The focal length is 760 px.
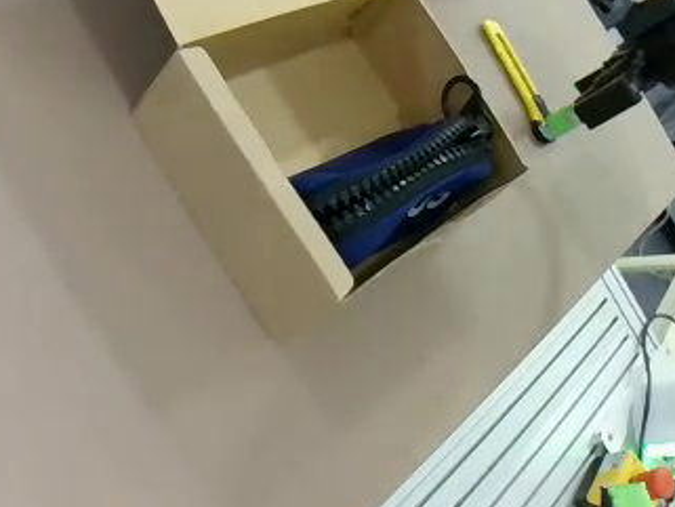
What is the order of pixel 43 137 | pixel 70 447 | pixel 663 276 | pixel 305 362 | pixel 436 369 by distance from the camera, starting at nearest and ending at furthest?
pixel 70 447
pixel 43 137
pixel 305 362
pixel 436 369
pixel 663 276

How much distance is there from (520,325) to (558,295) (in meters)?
0.070

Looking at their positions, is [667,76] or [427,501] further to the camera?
[427,501]

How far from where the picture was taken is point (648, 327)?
1029 millimetres

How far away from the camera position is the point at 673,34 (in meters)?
0.608

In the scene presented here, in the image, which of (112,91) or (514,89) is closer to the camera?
(112,91)

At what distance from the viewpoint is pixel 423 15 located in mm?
598

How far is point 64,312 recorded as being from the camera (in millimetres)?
435

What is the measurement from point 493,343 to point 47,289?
36.8cm

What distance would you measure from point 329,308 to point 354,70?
269 mm

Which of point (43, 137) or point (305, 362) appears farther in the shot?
point (305, 362)

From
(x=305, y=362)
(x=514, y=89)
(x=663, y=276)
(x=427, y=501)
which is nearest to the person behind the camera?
(x=305, y=362)

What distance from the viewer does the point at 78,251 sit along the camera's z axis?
454mm

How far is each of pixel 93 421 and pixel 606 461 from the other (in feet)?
2.061

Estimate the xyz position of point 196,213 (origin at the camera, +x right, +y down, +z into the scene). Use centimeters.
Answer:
(-9.4, -2.7, 50.4)

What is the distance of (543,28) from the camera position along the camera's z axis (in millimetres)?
866

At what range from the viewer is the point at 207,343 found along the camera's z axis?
484 millimetres

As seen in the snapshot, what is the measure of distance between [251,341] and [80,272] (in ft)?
0.401

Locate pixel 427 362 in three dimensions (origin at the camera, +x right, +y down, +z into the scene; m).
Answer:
(0.070, 0.084, 0.583)

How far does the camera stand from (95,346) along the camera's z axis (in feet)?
1.443

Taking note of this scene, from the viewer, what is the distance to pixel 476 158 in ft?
1.822

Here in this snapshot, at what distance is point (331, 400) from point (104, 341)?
0.165 meters

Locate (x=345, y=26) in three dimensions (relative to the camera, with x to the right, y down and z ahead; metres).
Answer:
(0.006, -0.194, 0.634)
